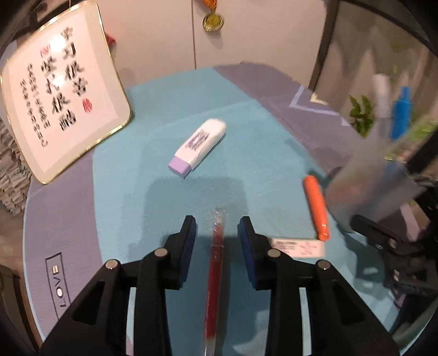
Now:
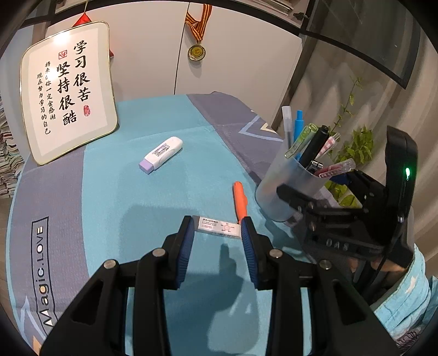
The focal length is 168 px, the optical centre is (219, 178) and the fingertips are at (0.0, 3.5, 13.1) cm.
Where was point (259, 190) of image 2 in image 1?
[332, 189]
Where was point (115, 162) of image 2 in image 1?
[135, 165]
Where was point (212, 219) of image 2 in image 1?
[288, 240]
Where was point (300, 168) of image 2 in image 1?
[404, 175]
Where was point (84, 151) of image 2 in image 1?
[92, 157]
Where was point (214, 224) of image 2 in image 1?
[292, 247]
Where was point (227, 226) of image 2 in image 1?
[308, 247]
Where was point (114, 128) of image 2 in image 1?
[128, 119]
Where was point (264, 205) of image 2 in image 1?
[338, 214]
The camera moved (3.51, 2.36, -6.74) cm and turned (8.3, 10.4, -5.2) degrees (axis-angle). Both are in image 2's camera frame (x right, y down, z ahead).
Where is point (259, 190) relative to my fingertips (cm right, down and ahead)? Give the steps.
Same point in image 1: (332, 189)
Lens distortion: too large to triangulate
Depth by eye ≈ 21.8 cm
Right of the camera = (x − centre x) × depth / focal length = (259 − 219) × 21.8 / 168 = 5.2 cm
Down from the camera = (y − centre y) × depth / focal length = (190 − 178) × 21.8 / 168 = 1.6 cm
Offset = (right, down, depth) − fingertips = (5.2, 1.6, 21.8) − (0.0, 3.5, 13.1) = (5.2, -1.9, 8.7) cm
Is that point where the fingertips would close? no
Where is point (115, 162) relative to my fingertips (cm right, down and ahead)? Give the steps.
Same point in image 1: (135, 165)
Lens distortion: too large to triangulate
Depth by eye ≈ 22.0 cm
Right of the camera ≈ -15.8 cm
Down from the camera ≈ -2.5 cm
Offset = (right, down, depth) − fingertips = (-15.8, -2.5, 22.0) − (0.0, 3.5, 13.1) = (-15.8, -6.0, 8.9) cm
Is that point where the fingertips would close? no
